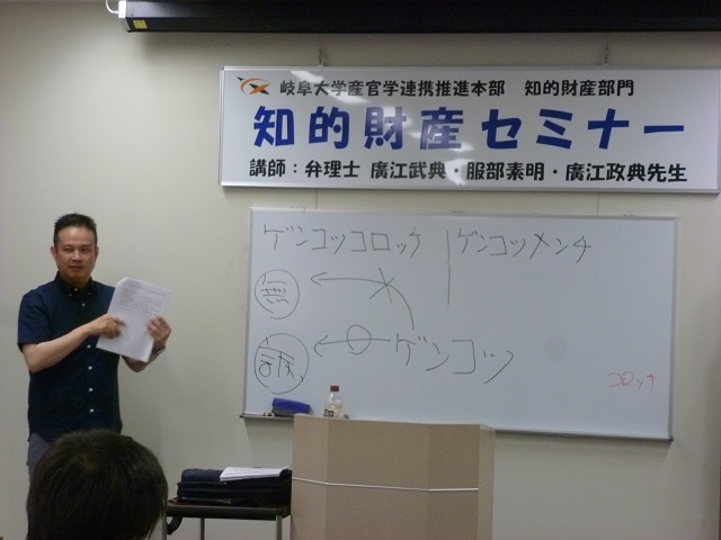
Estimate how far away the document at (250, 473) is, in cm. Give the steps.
Opposite edges: (220, 474), (288, 474)
Physical size ≈ 24.3 cm
Size in the image = 288 - 220 = 68 px
Focal length ≈ 1580 px
Distance = focal length · physical size / size in the image = 1580 · 24.3 / 68 = 564.6 cm
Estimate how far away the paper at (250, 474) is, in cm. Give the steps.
Opposite edges: (219, 475), (290, 470)
Physical size ≈ 25.3 cm
Size in the image = √((290 - 219)² + (475 - 470)²) = 71 px
Distance = focal length · physical size / size in the image = 1580 · 25.3 / 71 = 563.0 cm
